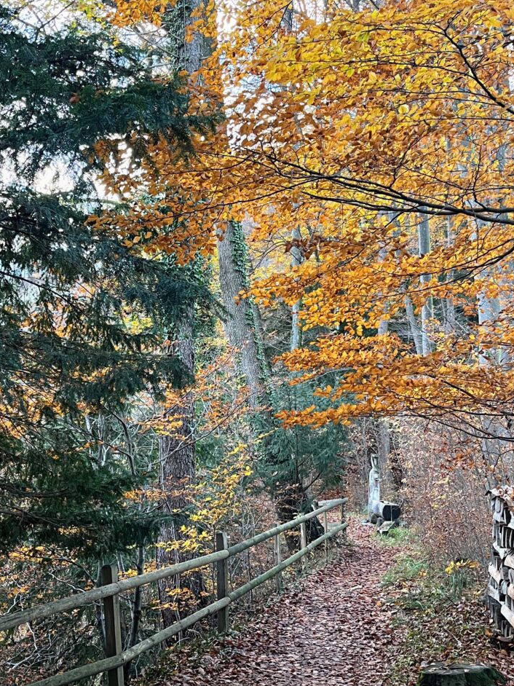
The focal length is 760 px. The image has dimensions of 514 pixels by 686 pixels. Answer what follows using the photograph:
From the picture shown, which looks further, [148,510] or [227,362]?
[227,362]

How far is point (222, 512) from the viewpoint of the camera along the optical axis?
13511mm

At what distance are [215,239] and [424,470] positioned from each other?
11150mm

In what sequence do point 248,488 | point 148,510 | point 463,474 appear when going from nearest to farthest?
point 148,510 < point 463,474 < point 248,488

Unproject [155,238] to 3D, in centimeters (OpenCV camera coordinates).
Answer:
(-85, -88, 635)

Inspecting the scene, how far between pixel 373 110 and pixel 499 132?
1560mm

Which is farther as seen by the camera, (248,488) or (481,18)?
(248,488)

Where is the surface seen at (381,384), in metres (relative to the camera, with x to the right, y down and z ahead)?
(1.09, 0.37, 6.77)

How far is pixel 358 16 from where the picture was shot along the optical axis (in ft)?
16.6

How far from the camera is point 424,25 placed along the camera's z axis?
4937mm

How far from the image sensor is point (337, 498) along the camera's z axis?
68.3ft

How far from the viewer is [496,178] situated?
24.4 feet

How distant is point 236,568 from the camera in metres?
14.3

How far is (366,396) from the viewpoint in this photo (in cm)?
688

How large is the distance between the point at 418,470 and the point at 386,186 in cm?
1240

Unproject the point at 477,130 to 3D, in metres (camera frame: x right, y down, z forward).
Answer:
(2.00, -1.93, 6.97)

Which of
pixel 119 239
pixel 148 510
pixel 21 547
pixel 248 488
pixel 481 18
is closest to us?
pixel 481 18

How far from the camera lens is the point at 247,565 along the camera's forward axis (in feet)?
46.9

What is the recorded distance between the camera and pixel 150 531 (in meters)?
7.37

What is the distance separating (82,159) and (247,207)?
1459mm

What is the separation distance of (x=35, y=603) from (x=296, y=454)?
7662 millimetres

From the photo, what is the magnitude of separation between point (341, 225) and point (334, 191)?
139cm

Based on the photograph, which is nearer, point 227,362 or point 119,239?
point 119,239
